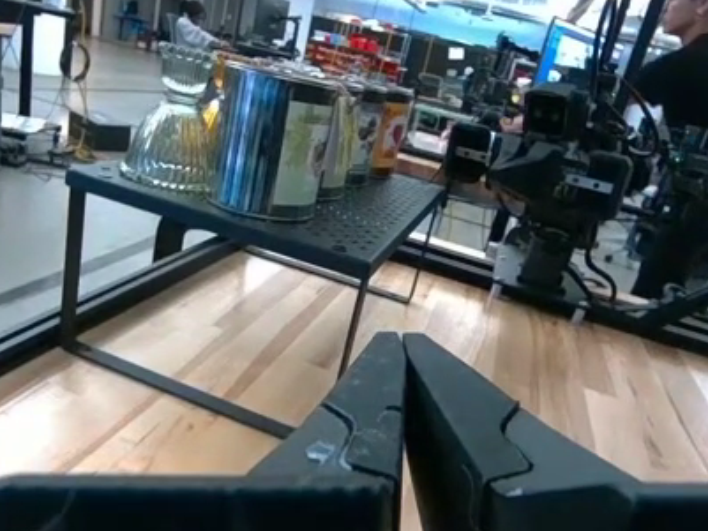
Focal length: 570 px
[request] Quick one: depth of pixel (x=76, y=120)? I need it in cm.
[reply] The depth is 367.4 cm.
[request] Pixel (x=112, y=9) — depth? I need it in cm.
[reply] It's about 386.2 cm away.
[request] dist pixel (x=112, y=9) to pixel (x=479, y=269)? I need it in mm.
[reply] Just about 3968 mm.
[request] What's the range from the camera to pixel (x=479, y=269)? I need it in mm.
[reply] That's 794 mm.
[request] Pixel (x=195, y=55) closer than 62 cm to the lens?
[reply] yes
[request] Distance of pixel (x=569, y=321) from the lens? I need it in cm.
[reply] I'd estimate 73.5 cm.
